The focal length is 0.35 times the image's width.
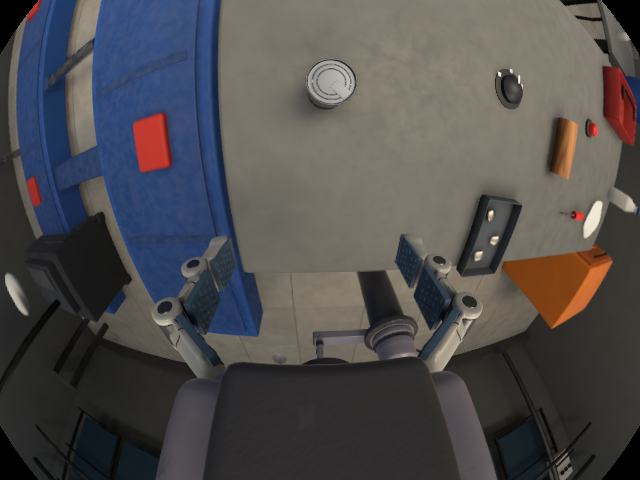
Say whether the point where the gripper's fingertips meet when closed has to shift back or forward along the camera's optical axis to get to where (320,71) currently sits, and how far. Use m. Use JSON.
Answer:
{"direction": "forward", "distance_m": 0.071}

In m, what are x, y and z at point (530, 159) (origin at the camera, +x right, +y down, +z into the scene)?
(0.541, -0.207, 0.363)

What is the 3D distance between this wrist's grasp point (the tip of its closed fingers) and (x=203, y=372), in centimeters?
9.7

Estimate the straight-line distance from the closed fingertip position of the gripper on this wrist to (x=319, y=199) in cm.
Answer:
29.2

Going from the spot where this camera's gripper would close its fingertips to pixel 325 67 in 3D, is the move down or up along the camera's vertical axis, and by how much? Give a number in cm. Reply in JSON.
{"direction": "up", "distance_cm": 21.0}

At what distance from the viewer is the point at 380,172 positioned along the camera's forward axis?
0.394 meters

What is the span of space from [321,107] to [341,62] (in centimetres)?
10.4

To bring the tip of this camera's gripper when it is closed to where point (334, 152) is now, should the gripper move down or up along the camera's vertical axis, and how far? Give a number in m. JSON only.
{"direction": "up", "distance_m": 0.161}

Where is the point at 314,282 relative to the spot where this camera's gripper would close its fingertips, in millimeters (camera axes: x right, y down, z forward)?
(-39, 314, 1518)

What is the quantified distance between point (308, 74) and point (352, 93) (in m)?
0.057

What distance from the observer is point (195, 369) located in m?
0.062

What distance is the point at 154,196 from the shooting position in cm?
90.6

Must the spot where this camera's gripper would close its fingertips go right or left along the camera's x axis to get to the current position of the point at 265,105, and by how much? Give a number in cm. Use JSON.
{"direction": "left", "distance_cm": 9.1}

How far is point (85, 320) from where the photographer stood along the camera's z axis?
2002 mm

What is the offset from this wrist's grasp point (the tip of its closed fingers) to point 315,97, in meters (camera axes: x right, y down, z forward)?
(-0.003, -0.176, 0.089)

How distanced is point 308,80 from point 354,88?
2.20 inches

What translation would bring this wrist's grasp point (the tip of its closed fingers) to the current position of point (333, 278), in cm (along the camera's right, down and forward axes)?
(10.3, 28.1, 150.4)

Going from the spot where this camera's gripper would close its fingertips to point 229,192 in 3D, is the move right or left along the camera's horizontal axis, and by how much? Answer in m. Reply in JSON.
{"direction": "left", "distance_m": 0.175}

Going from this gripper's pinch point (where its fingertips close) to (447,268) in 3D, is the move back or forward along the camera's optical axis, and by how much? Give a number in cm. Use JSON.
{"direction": "back", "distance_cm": 3.7}

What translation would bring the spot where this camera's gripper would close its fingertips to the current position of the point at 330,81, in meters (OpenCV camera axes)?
(0.015, -0.194, 0.079)
